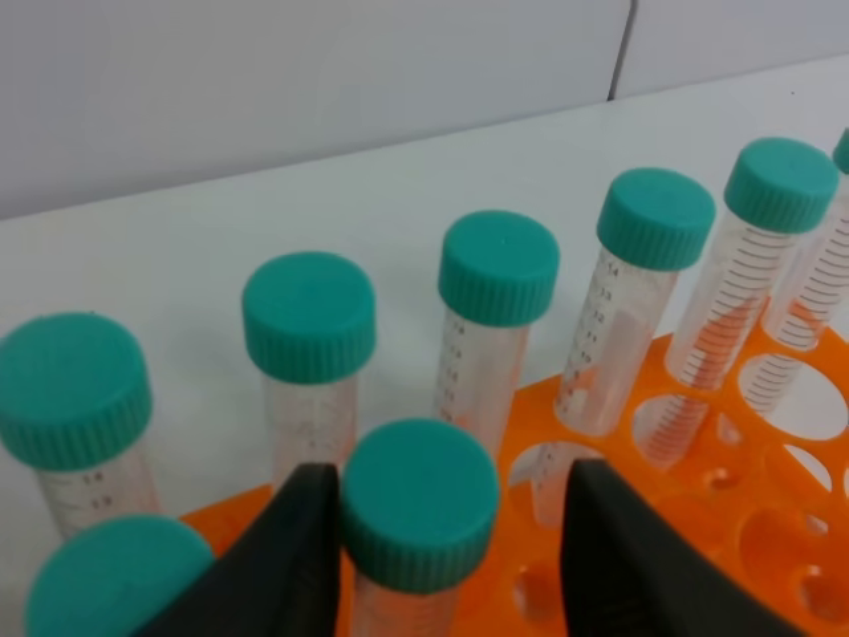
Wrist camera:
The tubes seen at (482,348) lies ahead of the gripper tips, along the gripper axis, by 37mm.
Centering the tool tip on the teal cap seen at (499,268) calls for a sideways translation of 8mm to the right.
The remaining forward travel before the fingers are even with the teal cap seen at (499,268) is 30mm.
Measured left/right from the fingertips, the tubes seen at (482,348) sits 6mm to the right.
